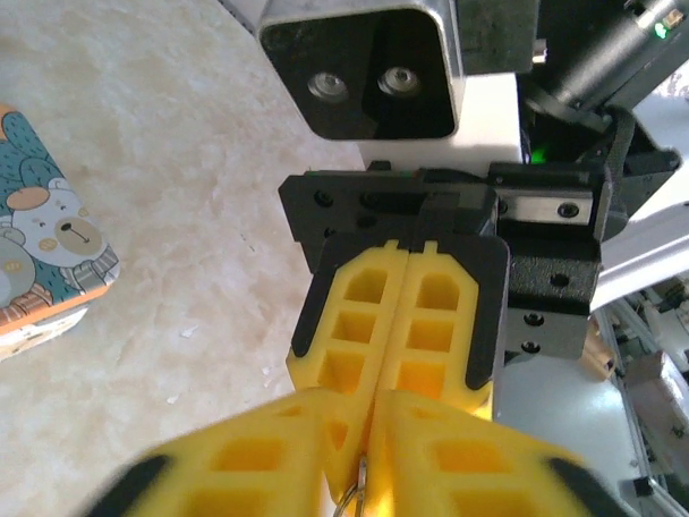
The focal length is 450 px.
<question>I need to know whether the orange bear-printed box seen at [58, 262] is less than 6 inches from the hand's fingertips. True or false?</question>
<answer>False</answer>
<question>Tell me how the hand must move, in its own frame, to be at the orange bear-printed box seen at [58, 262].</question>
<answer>Left: 6.2 inches; down: 1.5 inches; forward: 5.4 inches</answer>
